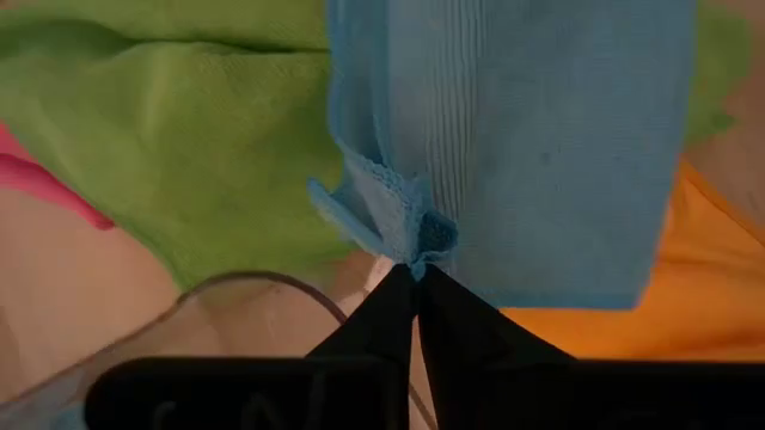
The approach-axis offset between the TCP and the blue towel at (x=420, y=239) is 0.5 centimetres.
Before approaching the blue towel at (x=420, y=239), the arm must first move 0.0 centimetres left and 1.2 centimetres up.
